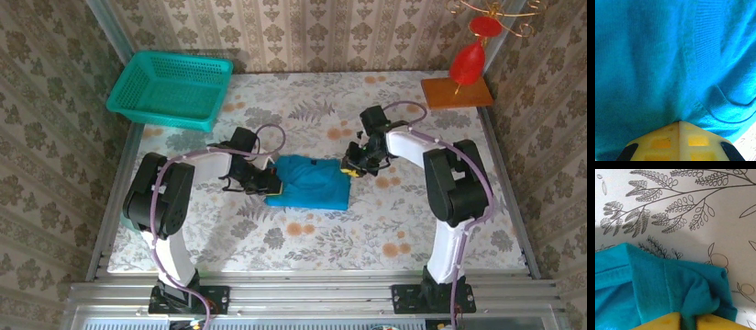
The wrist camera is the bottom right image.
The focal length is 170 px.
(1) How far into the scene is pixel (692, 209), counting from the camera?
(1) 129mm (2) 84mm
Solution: 2
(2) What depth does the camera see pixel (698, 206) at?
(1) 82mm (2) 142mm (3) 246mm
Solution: 1
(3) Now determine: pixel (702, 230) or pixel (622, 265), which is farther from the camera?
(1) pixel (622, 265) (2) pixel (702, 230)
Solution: 1
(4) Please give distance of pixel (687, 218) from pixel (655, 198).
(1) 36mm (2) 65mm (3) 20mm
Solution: 3
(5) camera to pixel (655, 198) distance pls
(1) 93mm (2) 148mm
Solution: 1
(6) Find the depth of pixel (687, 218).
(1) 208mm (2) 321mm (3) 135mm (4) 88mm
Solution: 4
